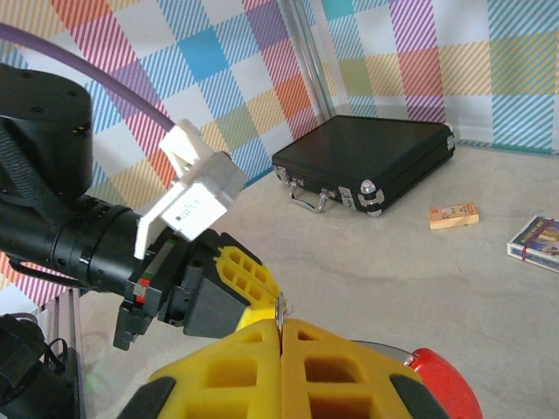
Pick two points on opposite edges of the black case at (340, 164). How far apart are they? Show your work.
Actual size ≈ 31.0 cm
Endpoints: (271, 159), (432, 171)
Size in the image = √((432 − 271)² + (171 − 159)²) = 161 px
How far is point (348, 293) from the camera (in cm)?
43.2
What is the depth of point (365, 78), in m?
0.768
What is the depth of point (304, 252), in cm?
53.2
